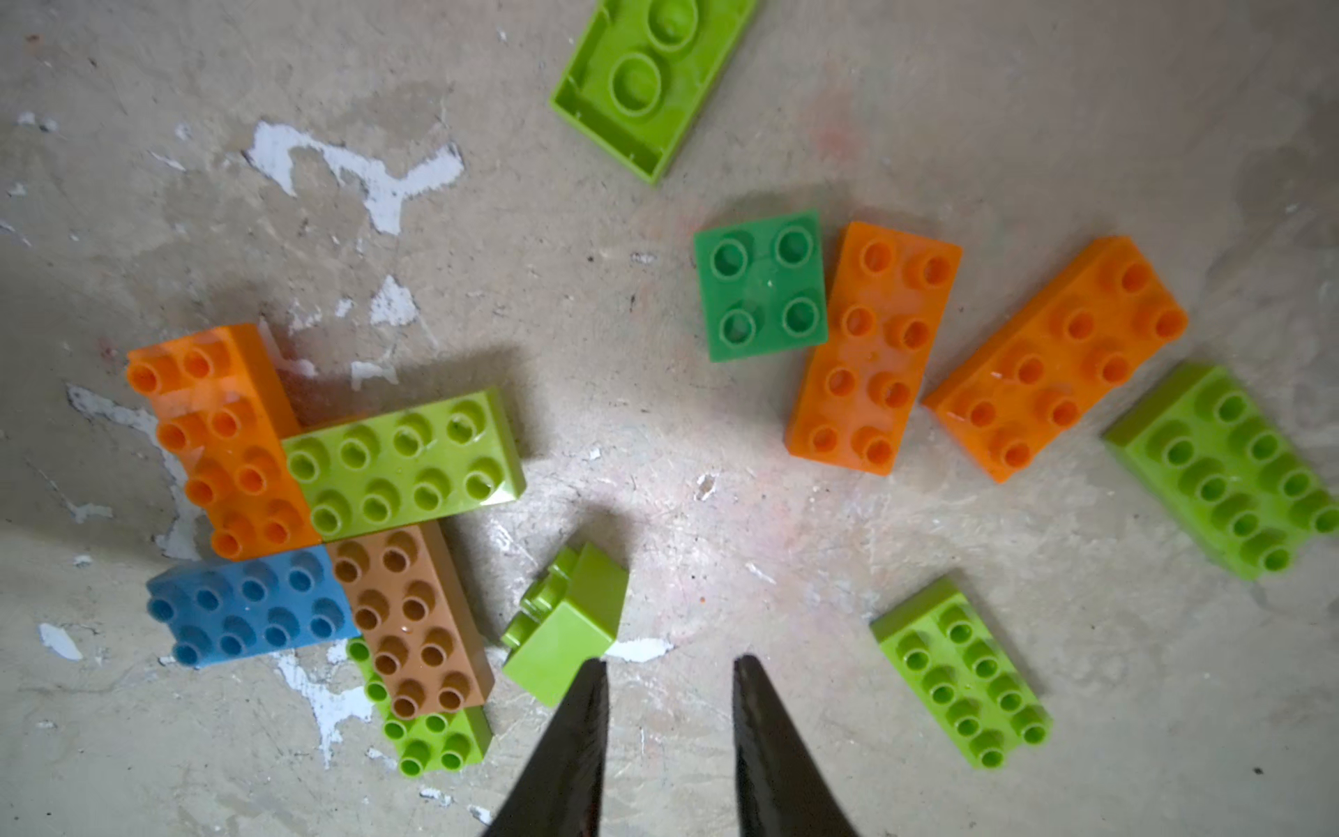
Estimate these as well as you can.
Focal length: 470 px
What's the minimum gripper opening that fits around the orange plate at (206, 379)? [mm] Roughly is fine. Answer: About 34 millimetres
